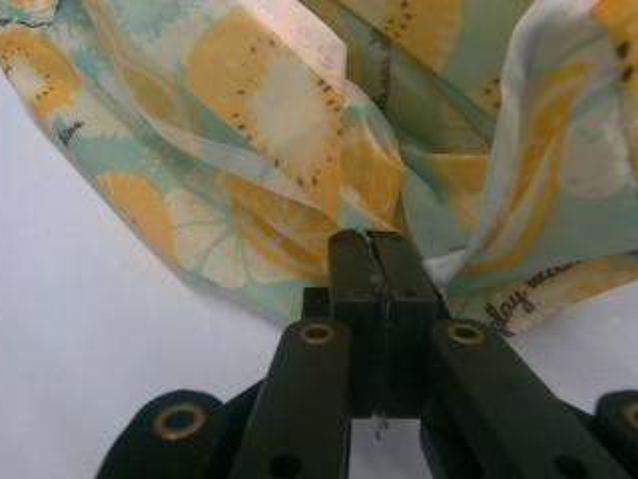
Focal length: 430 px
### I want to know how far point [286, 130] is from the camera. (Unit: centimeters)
About 12.8 centimeters from the camera.

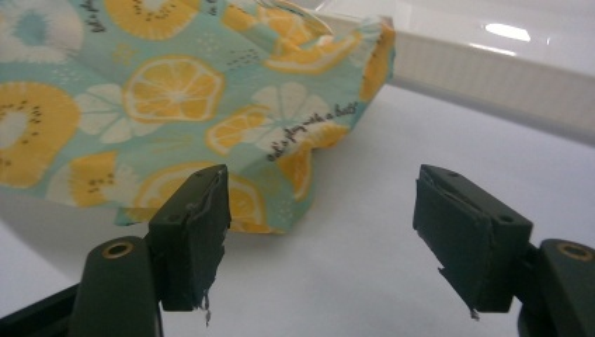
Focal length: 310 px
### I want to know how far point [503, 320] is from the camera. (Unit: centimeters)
About 12.6 centimeters from the camera.

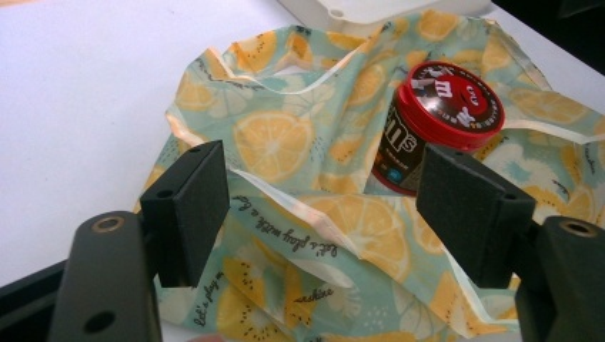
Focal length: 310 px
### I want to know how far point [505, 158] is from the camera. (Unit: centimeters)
About 20.4 centimeters from the camera.

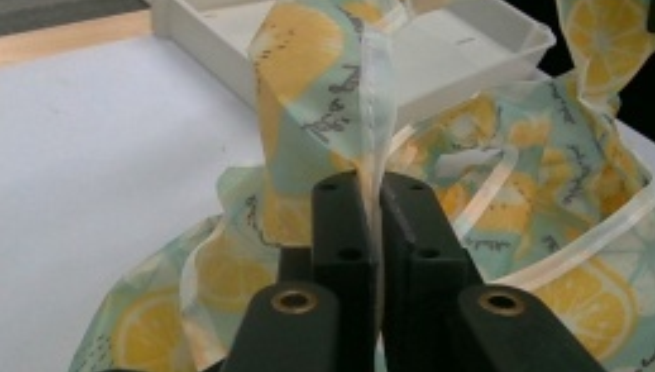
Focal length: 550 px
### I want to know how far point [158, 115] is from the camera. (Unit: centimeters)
About 35.7 centimeters from the camera.

